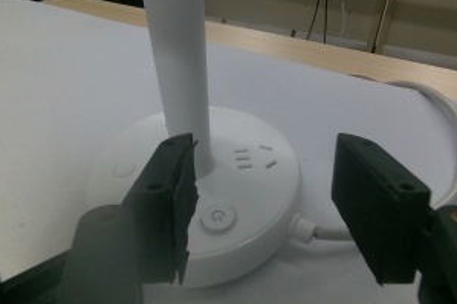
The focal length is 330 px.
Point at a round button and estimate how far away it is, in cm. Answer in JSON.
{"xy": [217, 213], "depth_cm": 15.2}
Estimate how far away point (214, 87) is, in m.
0.297
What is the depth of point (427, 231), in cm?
6.9
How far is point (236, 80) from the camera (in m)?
0.307
